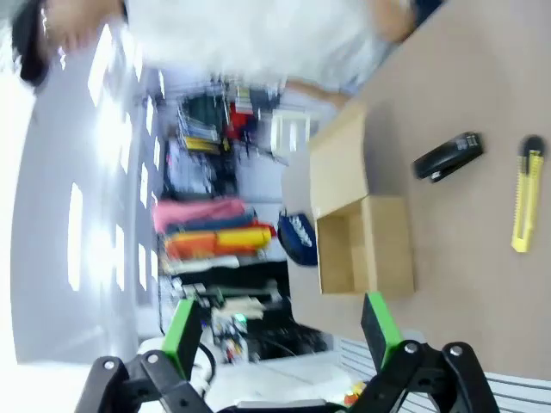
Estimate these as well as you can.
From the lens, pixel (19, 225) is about 182 centimeters away.
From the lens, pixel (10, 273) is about 163 centimeters away.
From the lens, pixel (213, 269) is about 211 centimeters away.
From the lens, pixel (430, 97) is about 47 centimeters away.
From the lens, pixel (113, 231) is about 444 centimeters away.
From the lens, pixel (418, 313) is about 51 centimeters away.
